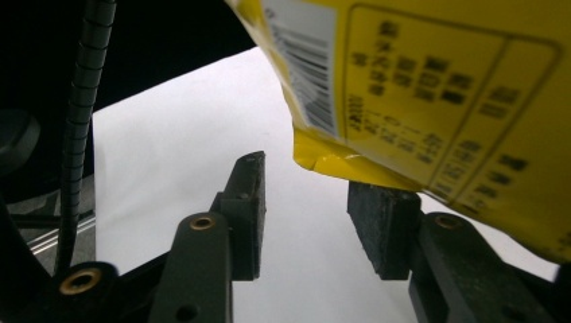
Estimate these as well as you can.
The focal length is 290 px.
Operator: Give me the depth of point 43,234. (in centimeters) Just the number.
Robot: 111
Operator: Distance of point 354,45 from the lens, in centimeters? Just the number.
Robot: 6
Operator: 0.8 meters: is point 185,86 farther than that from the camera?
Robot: no
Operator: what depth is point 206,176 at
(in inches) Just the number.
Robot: 10
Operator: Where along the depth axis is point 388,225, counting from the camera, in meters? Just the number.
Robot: 0.08
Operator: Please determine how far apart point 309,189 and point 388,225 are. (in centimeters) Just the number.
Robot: 14
